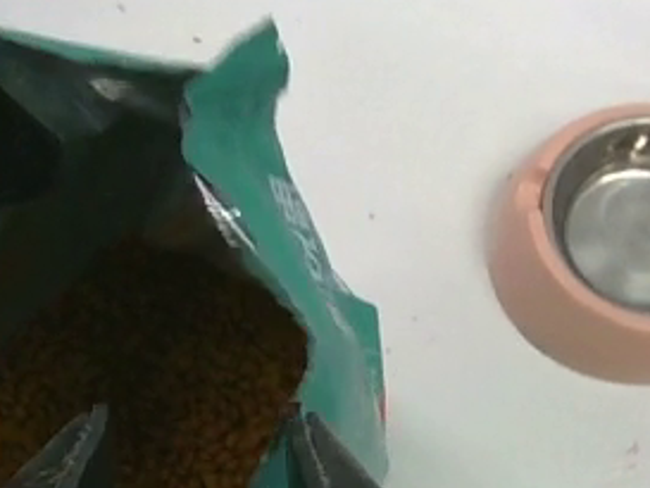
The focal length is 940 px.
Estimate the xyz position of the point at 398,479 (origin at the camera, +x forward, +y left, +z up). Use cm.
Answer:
(51.2, -4.0, -13.0)

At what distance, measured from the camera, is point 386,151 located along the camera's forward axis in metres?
0.597

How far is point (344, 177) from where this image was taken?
58.9 cm

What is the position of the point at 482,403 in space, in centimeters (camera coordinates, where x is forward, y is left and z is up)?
(53.1, -8.7, -9.0)

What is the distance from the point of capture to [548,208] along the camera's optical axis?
52.9cm

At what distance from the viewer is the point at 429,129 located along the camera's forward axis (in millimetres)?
603

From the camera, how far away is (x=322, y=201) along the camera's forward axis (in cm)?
58.2

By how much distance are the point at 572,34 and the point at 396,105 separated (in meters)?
0.127

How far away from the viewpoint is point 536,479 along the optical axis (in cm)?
51.3

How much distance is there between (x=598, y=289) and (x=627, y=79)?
0.167 metres

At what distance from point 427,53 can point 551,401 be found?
0.240 metres

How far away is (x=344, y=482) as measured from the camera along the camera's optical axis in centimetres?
11.1

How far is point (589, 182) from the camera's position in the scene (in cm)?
55.6

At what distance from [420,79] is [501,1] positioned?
82 millimetres

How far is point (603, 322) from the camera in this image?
503mm

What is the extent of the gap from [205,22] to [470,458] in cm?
33.4

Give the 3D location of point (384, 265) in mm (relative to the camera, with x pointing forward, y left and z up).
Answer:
(565, -34, -13)
